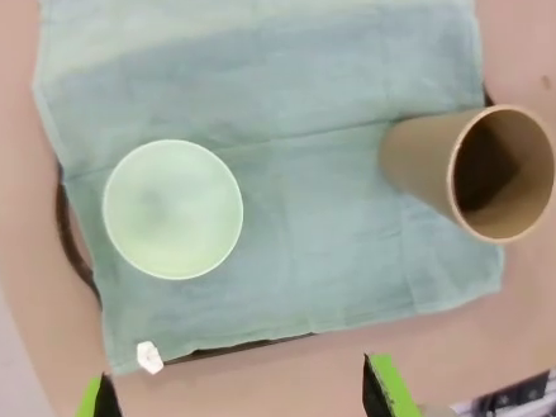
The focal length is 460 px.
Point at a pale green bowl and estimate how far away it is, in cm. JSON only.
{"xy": [172, 209], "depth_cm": 40.6}
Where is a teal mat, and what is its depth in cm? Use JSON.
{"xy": [265, 79], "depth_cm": 38.9}
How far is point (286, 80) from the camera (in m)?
0.391
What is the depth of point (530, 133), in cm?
27.7
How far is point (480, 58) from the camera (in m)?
0.384
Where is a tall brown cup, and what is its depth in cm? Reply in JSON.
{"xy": [480, 174], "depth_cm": 36.4}
